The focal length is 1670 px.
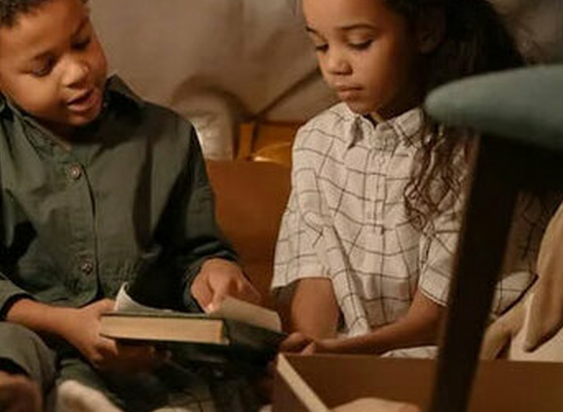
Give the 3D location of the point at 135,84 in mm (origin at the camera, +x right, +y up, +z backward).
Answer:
(-206, 171, -2346)

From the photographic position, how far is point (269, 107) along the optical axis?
2352 mm

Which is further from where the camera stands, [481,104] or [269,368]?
[269,368]

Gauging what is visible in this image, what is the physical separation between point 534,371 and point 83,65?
24.2 inches

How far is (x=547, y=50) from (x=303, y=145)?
387 mm

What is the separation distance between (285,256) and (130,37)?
47 centimetres

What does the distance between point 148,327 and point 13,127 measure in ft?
1.31

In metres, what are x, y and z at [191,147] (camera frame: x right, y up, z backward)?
(-0.11, 0.07, -2.01)

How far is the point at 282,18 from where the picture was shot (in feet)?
7.58

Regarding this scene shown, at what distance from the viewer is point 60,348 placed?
1.83 m

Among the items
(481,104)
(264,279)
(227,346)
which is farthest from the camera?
(264,279)

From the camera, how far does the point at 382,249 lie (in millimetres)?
1985

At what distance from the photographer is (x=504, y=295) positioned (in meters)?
1.97

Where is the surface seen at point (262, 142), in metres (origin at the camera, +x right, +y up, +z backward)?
(-0.03, 0.09, -2.32)

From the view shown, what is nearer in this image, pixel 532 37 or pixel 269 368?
pixel 269 368

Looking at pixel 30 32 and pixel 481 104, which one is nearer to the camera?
pixel 481 104

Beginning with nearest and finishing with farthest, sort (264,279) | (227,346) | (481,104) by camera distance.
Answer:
(481,104)
(227,346)
(264,279)

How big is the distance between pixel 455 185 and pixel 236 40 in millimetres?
499

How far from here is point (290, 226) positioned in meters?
2.05

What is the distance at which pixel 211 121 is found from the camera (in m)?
2.32

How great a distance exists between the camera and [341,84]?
6.46ft

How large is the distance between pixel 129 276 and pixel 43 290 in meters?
0.10

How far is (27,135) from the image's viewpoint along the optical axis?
76.3 inches
